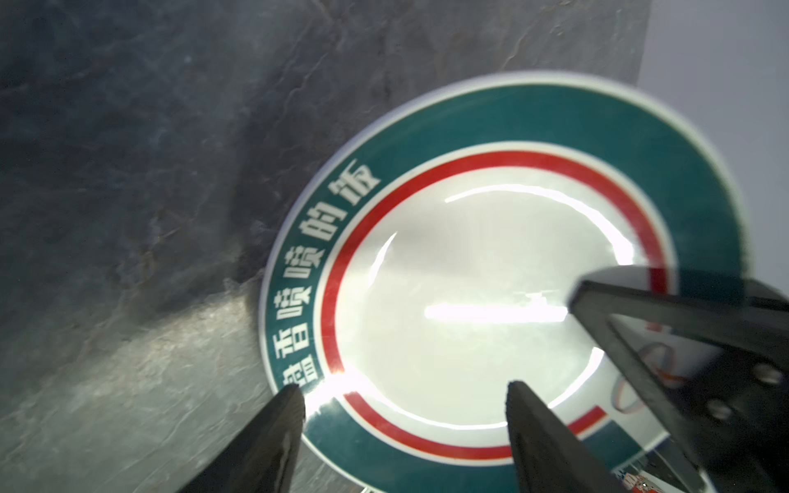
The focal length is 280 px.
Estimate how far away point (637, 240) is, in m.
0.12
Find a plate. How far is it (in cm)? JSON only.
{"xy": [530, 180], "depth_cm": 10.9}
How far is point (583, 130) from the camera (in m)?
0.09
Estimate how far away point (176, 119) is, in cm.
9.2
